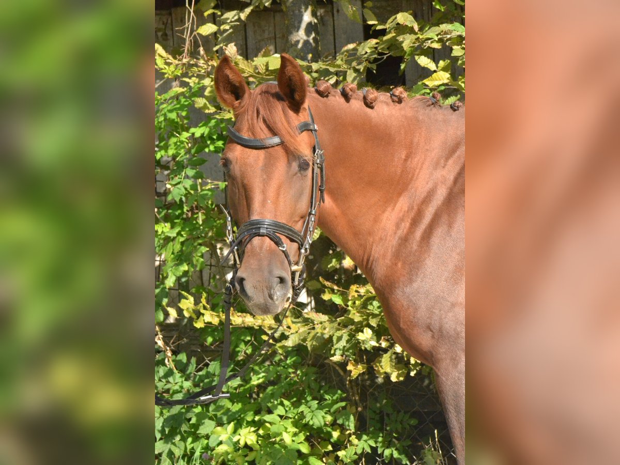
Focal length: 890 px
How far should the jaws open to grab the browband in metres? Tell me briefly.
I'd say 0.03 m.

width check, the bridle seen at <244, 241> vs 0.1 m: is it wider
yes

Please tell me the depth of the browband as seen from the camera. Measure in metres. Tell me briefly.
Roughly 2.18 m.

